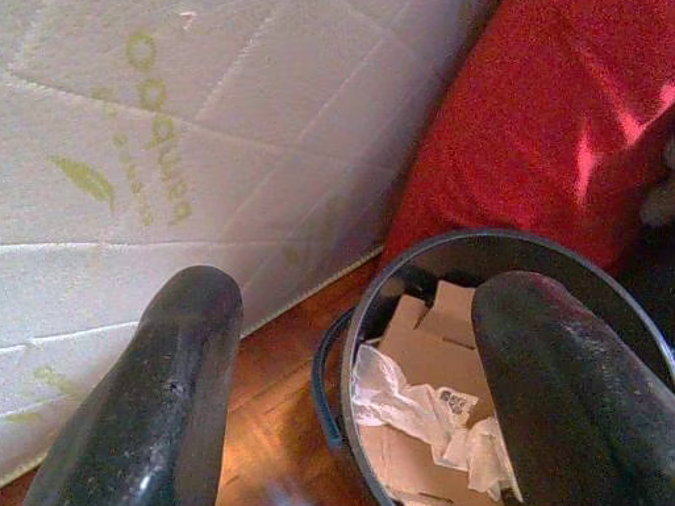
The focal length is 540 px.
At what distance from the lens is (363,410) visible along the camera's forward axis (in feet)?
1.72

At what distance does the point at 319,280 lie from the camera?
743 millimetres

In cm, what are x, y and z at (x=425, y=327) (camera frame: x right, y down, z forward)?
(8.9, 7.7, 54.3)

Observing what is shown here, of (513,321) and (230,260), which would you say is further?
(230,260)

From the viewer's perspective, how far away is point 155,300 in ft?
0.29

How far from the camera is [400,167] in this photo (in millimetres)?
573

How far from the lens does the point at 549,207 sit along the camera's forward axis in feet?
1.52

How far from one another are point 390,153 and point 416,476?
31.3 cm

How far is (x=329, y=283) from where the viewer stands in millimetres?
760

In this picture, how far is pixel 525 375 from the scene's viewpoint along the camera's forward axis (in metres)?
0.08

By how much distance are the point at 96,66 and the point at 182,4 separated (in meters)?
0.05

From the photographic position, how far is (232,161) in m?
0.35

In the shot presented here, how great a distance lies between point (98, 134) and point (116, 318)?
8.82 inches

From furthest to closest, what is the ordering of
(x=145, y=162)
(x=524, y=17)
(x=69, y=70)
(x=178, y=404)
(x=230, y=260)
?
1. (x=230, y=260)
2. (x=524, y=17)
3. (x=145, y=162)
4. (x=69, y=70)
5. (x=178, y=404)

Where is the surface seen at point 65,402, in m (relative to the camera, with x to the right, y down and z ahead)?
(-0.283, 0.156, 0.535)

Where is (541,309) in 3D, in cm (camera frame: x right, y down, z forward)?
(3.2, 0.9, 8.5)

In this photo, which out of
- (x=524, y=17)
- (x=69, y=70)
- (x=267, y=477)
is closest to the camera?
(x=69, y=70)

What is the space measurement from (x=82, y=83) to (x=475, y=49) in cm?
30.9

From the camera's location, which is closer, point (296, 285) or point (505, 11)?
point (505, 11)

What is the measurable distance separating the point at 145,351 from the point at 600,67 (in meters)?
0.36

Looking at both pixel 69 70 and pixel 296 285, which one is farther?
pixel 296 285

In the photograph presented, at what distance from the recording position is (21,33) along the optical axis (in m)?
0.19

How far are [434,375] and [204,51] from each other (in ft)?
1.32
